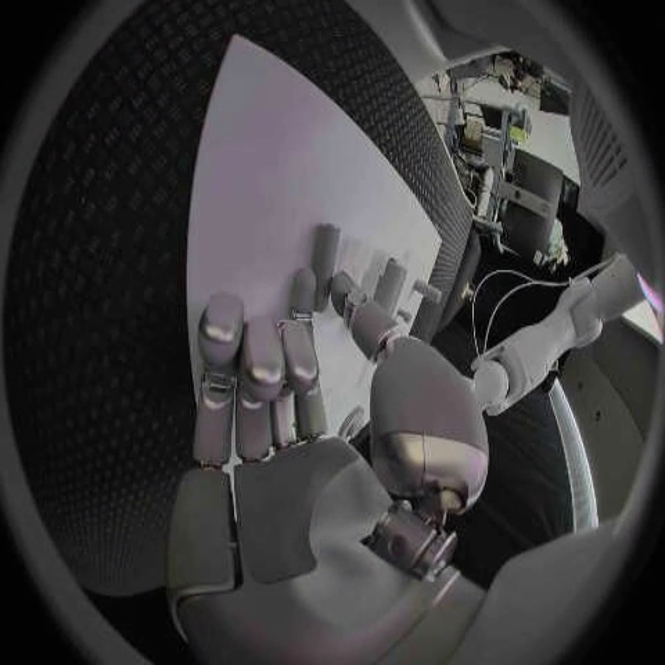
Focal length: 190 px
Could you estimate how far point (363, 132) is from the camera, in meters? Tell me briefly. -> From where the picture was taken, point (363, 132) is about 0.11 meters away.
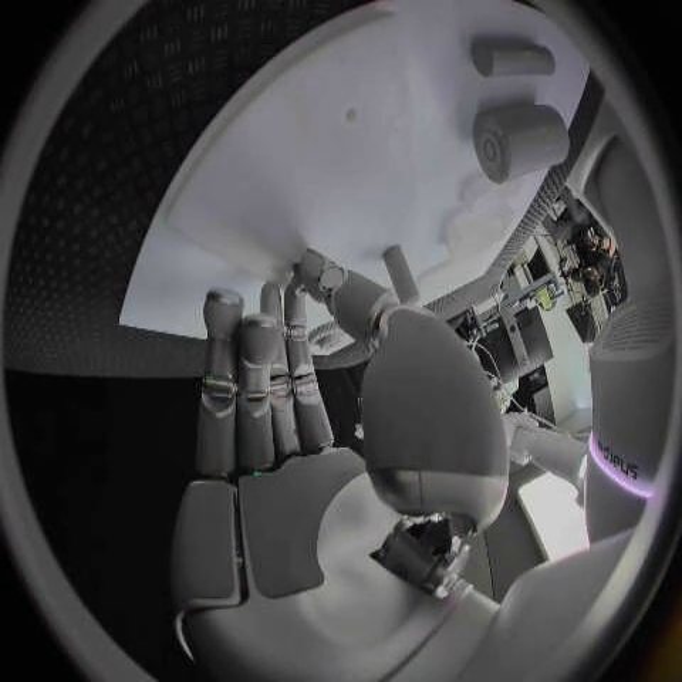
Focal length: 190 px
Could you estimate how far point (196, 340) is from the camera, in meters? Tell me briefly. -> From where the picture was taken, point (196, 340) is about 0.18 meters away.
